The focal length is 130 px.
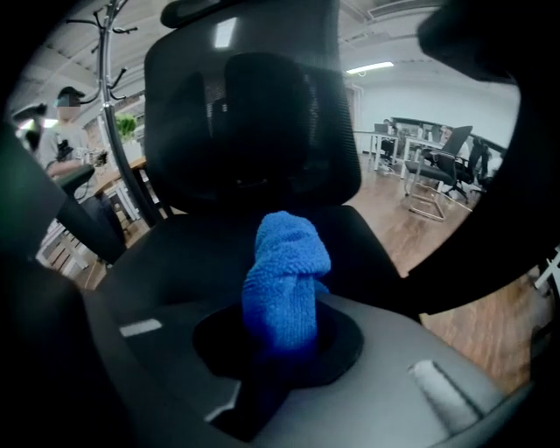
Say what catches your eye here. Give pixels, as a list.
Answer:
- black chair seat (183, 254)

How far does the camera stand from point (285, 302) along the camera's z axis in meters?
0.066

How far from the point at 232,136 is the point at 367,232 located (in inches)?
10.63

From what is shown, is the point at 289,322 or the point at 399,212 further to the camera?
the point at 399,212

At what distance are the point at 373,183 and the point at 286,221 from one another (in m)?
2.099

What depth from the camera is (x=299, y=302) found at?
2.67 inches

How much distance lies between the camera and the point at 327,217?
0.226 metres

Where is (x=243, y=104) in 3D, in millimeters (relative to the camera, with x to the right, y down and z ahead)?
(-58, -182, 161)

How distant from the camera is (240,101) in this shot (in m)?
0.158

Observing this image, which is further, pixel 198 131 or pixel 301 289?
pixel 198 131

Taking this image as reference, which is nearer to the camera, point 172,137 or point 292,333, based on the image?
point 292,333

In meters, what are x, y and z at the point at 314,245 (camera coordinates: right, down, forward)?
(0.022, 0.015, 0.084)

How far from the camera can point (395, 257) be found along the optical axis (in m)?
0.679

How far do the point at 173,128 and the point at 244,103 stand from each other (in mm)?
140

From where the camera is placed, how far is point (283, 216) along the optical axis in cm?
10.1

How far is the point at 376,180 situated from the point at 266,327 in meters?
2.286

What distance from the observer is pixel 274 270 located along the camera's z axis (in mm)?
71

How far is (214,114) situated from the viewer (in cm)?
16.7
